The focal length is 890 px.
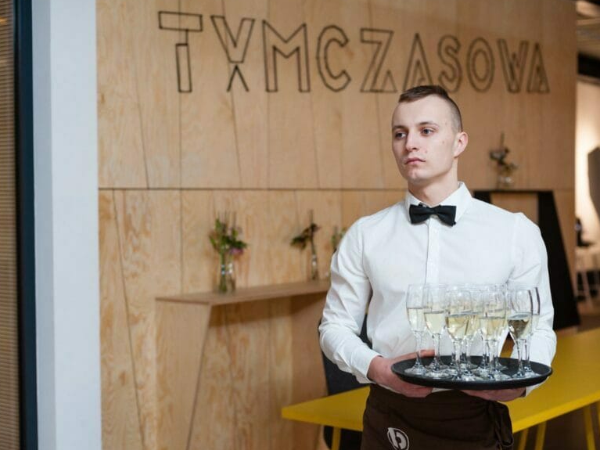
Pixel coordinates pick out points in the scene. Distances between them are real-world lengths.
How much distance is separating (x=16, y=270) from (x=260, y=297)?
114 cm

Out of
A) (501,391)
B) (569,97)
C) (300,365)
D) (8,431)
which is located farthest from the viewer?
(569,97)

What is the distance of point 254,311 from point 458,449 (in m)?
2.74

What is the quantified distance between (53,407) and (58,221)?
2.63 ft

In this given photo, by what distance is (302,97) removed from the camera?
5.05 metres

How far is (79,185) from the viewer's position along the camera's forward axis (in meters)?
3.92

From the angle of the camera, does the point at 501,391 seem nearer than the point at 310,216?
Yes

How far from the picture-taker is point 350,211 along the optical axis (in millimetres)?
5367

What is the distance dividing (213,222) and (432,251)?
243cm

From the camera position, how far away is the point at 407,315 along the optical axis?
2.21 m

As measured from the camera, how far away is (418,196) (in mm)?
2325

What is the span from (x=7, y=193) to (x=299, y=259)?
1750 millimetres

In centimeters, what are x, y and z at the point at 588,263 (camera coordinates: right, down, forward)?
(441, 59, 1359)

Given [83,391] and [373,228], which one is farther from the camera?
[83,391]

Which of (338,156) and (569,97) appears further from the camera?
(569,97)

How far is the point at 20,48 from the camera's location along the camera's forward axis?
385 centimetres

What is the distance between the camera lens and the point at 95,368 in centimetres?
400

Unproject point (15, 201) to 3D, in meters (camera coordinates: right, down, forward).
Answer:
(-1.23, -0.10, 3.90)

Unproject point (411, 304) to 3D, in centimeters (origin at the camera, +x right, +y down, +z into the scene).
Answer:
(26, 19, 210)

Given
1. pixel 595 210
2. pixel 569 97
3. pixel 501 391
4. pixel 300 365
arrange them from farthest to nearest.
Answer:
pixel 595 210
pixel 569 97
pixel 300 365
pixel 501 391

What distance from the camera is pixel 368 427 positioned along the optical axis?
2379mm

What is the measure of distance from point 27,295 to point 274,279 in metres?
1.47

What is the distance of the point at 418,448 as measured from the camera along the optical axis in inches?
88.3
